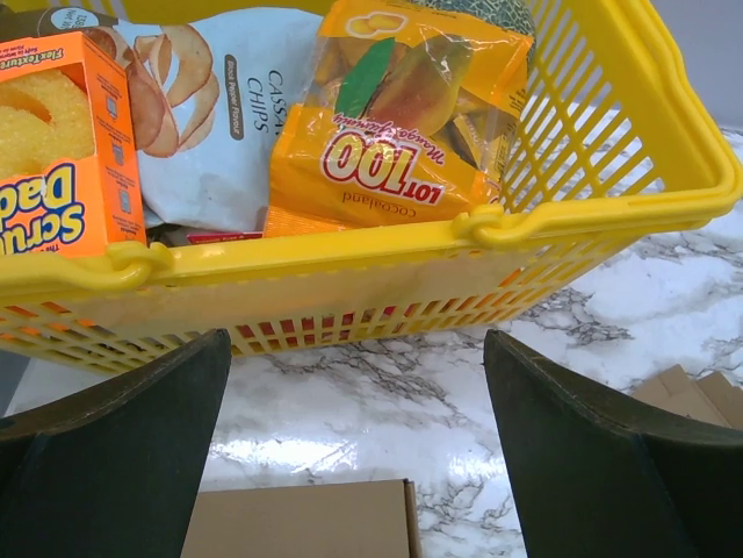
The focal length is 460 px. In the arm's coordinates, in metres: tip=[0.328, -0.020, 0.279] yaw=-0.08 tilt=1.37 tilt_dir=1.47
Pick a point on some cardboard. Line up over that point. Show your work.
Cardboard: at (708, 400)
Where the gripper would land: (333, 456)
Offset right in the image ≈ 0.357 m
Offset up in the image ≈ 0.054 m
Image right, in the arm's axes = (cos(yaw), sin(yaw)) = (cos(-0.08), sin(-0.08)) = (0.997, -0.080)
Image up, in the arm's axes = (-sin(yaw), cos(yaw)) = (0.080, 0.997)
Move = offset right × image right + offset up × image up = 0.357 × (0.997, -0.080) + 0.054 × (0.080, 0.997) = (0.360, 0.025) m
Target = tip + move = (0.328, -0.020) + (0.360, 0.025) = (0.688, 0.005) m
Distance to move = √(0.360² + 0.025²) = 0.361 m
Lined up before the move (within 0.02 m)? 0.361 ≥ 0.02, so no
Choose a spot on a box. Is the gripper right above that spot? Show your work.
Box: at (356, 520)
Where the gripper would land: (333, 456)
Offset right in the image ≈ 0.018 m
Offset up in the image ≈ -0.049 m
Image right, in the arm's axes = (cos(yaw), sin(yaw)) = (cos(-0.08), sin(-0.08)) = (0.997, -0.080)
Image up, in the arm's axes = (-sin(yaw), cos(yaw)) = (0.080, 0.997)
Move = offset right × image right + offset up × image up = 0.018 × (0.997, -0.080) + (-0.049) × (0.080, 0.997) = (0.014, -0.050) m
Target = tip + move = (0.328, -0.020) + (0.014, -0.050) = (0.342, -0.070) m
Distance to move = √(0.014² + (-0.050)²) = 0.052 m
Lined up (within 0.02 m)? 0.052 ≥ 0.02, so no
